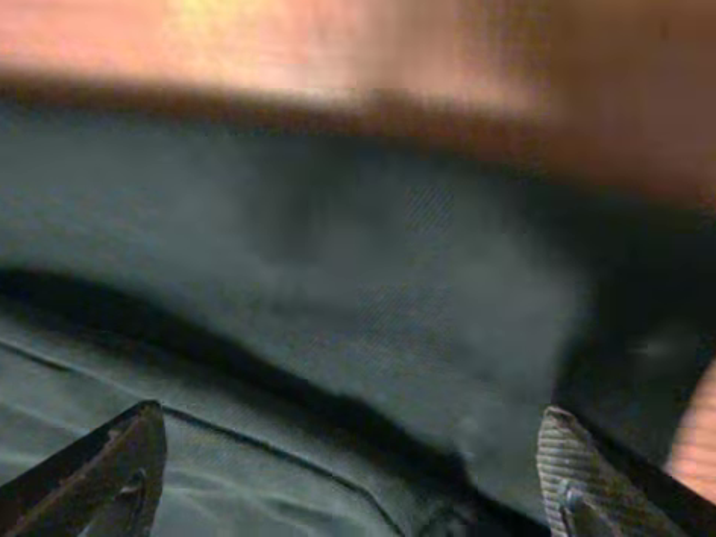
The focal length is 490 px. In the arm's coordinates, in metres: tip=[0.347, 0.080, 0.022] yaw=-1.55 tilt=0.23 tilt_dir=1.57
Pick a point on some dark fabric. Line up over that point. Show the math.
Dark fabric: at (414, 293)
Going straight down, the gripper lands at: (382, 347)
Error right in the picture ~ 0.007 m
Error up in the picture ~ 0.017 m
Picture right, in the arm's axes = (cos(yaw), sin(yaw)) = (cos(-1.55), sin(-1.55)) = (0.021, -1.000)
Picture up, in the arm's axes = (-sin(yaw), cos(yaw)) = (1.000, 0.021)
Move = error right * picture right + error up * picture up = 0.007 * (0.021, -1.000) + 0.017 * (1.000, 0.021) = (0.017, -0.007) m
Goal = tip + move = (0.347, 0.080) + (0.017, -0.007) = (0.364, 0.073) m
Length of the move = sqrt(0.017**2 + (-0.007)**2) = 0.018 m
Lined up before the move (within 0.02 m)? 0.018 < 0.02, so yes
